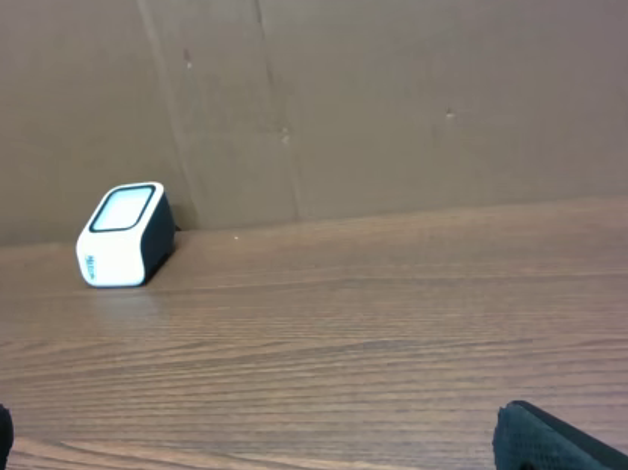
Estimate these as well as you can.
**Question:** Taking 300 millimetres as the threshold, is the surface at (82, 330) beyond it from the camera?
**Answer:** yes

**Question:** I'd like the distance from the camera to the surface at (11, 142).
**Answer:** 69.1 centimetres

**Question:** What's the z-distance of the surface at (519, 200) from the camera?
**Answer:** 59.9 centimetres

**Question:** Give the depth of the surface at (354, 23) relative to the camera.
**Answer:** 54.4 centimetres

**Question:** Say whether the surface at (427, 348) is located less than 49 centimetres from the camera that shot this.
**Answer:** yes

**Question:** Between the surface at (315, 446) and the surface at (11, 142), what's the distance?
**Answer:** 65.0 centimetres

